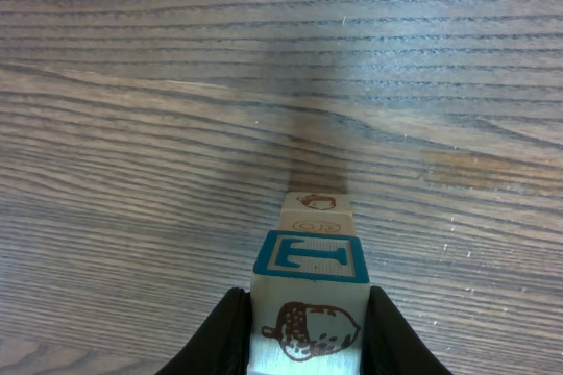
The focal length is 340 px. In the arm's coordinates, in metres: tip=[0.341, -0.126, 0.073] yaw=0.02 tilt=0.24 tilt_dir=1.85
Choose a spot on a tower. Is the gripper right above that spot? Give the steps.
Tower: at (316, 217)
Spot straight below the gripper: (292, 308)
Gap right in the picture ≈ 0.006 m
Gap up in the picture ≈ 0.012 m
Picture right, in the arm's axes = (cos(yaw), sin(yaw)) = (cos(0.02), sin(0.02)) = (1.000, 0.020)
Picture up, in the arm's axes = (-sin(yaw), cos(yaw)) = (-0.020, 1.000)
Move = gap right × picture right + gap up × picture up = 0.006 × (1.000, 0.020) + 0.012 × (-0.020, 1.000) = (0.006, 0.012) m
Goal = tip + move = (0.341, -0.126) + (0.006, 0.012) = (0.347, -0.114) m
Distance to move = √(0.006² + 0.012²) = 0.013 m
Lined up (within 0.02 m)? 0.013 < 0.02, so yes
